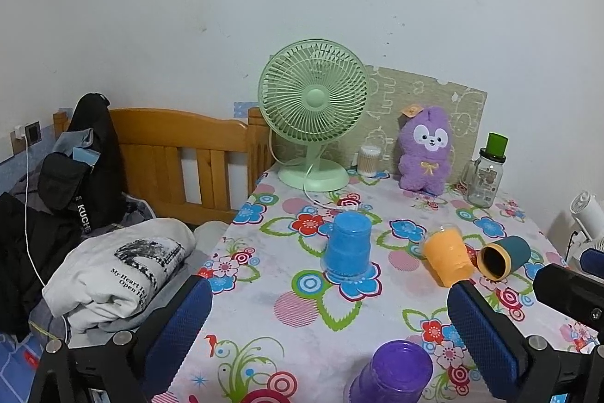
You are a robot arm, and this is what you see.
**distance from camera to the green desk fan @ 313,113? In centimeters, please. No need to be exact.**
around 52 cm

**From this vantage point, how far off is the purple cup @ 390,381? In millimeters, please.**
around 183 mm

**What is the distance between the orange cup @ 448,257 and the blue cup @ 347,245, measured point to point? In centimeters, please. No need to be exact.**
around 15 cm

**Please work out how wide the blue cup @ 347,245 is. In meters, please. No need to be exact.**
around 0.06 m

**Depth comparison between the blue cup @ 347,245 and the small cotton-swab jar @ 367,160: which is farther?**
the small cotton-swab jar

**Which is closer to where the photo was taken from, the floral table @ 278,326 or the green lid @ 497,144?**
the floral table

